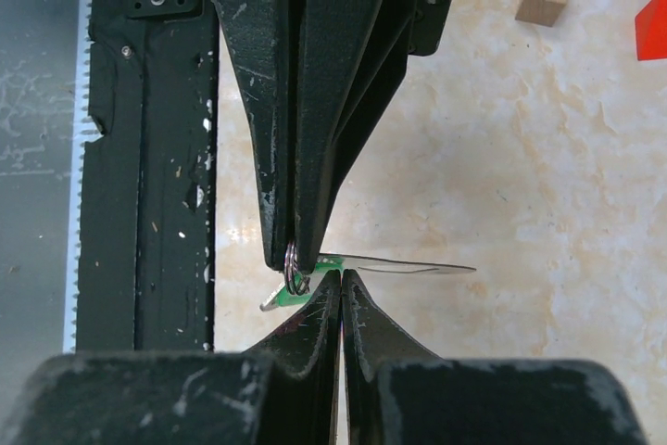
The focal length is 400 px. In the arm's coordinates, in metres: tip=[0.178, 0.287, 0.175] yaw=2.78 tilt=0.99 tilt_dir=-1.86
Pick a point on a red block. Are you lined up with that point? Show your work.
Red block: pixel (657, 27)
Where the gripper would land if lowered straight down: (368, 275)
Gap right in the image: about 0.208 m
Gap up in the image: about 0.178 m
Image right, in the arm's axes = (cos(yaw), sin(yaw)) = (cos(2.78), sin(2.78)) = (-0.935, 0.354)
Image up, in the arm's axes = (-sin(yaw), cos(yaw)) = (-0.354, -0.935)
Move = gap right * image right + gap up * image up = 0.208 * (-0.935, 0.354) + 0.178 * (-0.354, -0.935) = (-0.257, -0.093) m
Target = tip + move = (0.178, 0.287) + (-0.257, -0.093) = (-0.079, 0.194) m
Length of the move = sqrt((-0.257)^2 + (-0.093)^2) = 0.273 m
Lined up (within 0.02 m)? 0.273 >= 0.02, so no
